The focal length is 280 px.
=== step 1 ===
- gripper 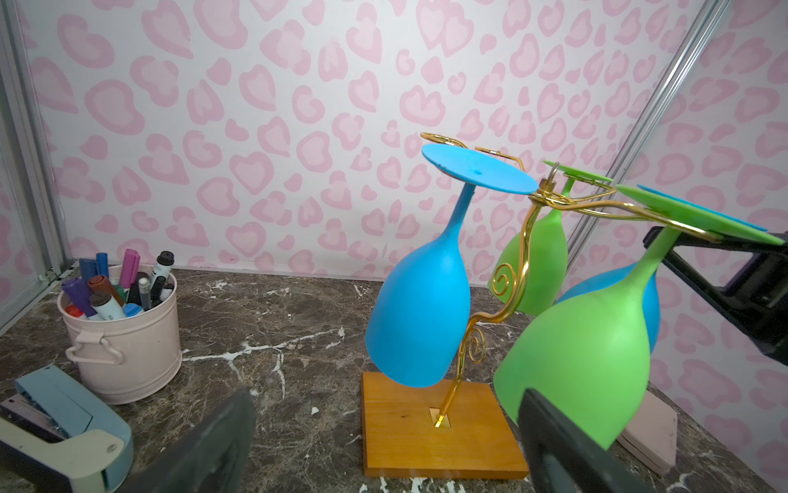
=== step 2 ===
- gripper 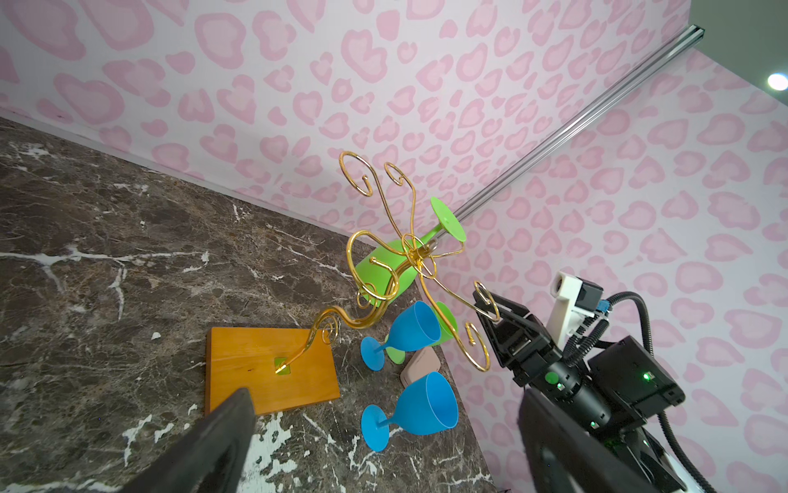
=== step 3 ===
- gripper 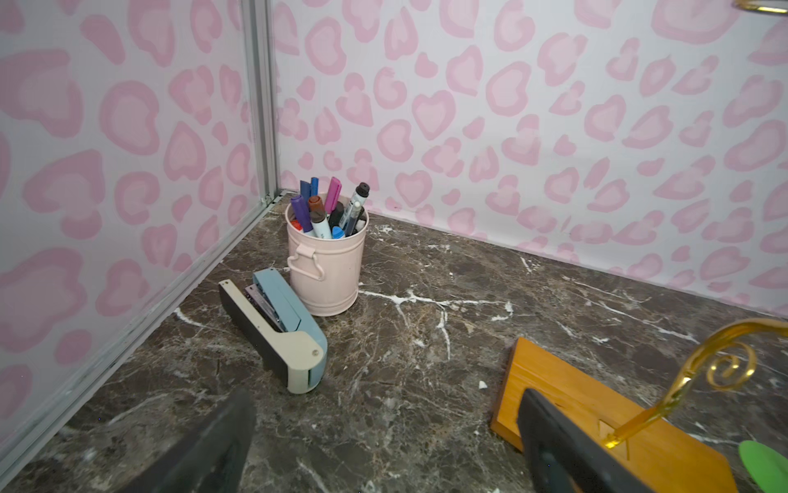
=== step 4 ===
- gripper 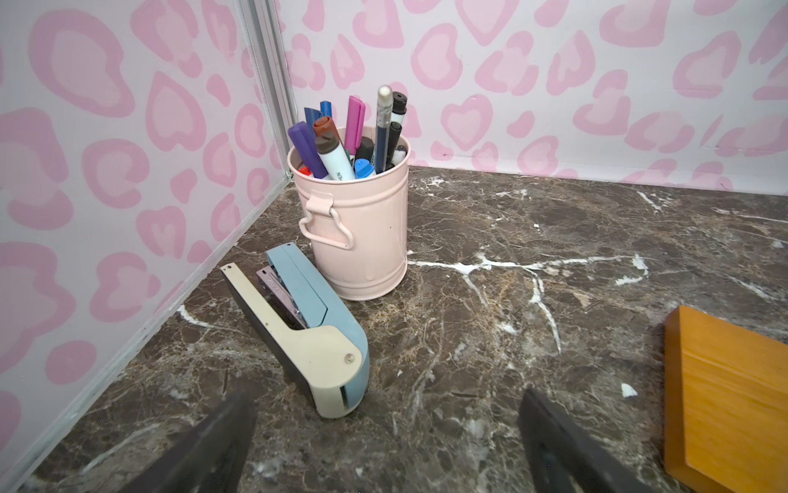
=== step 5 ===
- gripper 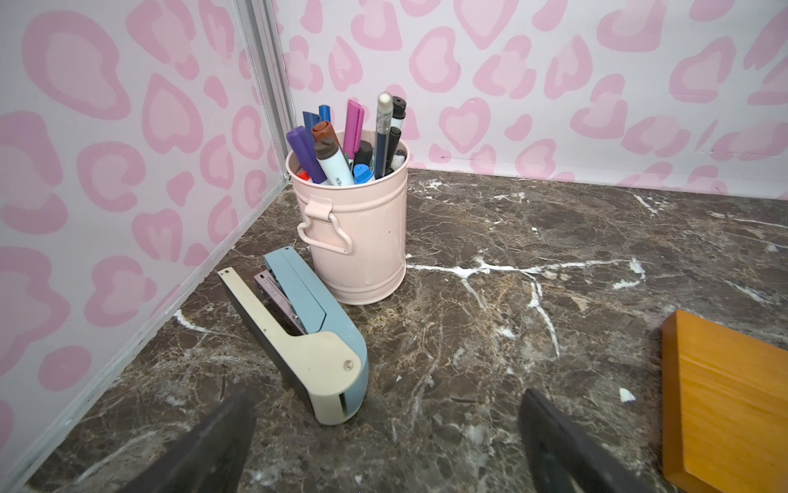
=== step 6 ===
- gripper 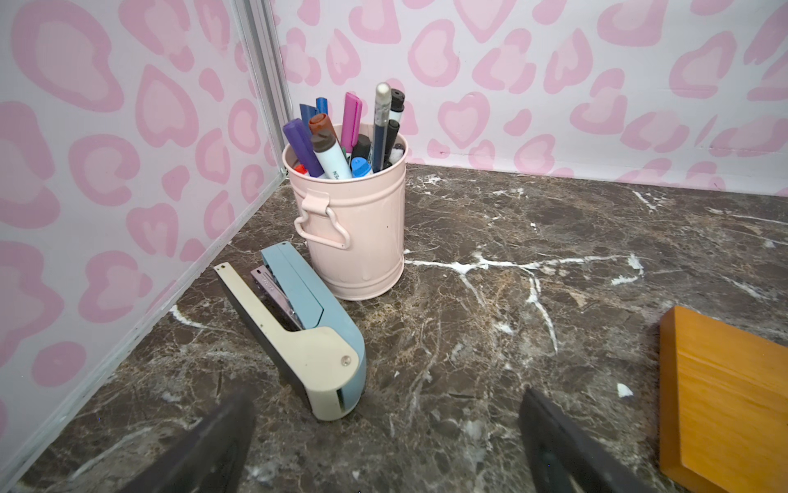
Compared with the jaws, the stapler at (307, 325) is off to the left.
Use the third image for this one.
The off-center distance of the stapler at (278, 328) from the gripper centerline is 11.2 centimeters to the left.
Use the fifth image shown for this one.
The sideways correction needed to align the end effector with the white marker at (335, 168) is 2.8 centimeters to the left.
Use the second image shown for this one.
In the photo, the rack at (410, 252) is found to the right of the gripper.
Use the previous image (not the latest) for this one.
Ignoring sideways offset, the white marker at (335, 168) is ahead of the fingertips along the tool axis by 11.0 centimeters.
